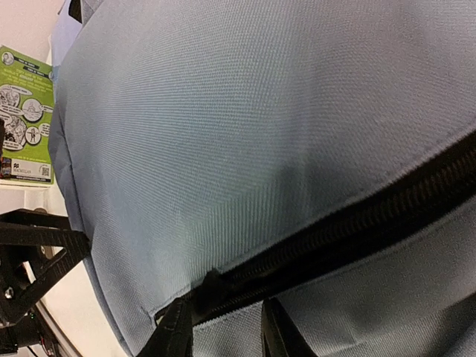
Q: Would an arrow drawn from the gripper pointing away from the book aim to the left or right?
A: Right.
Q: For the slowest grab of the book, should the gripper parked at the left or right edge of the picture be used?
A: Right.
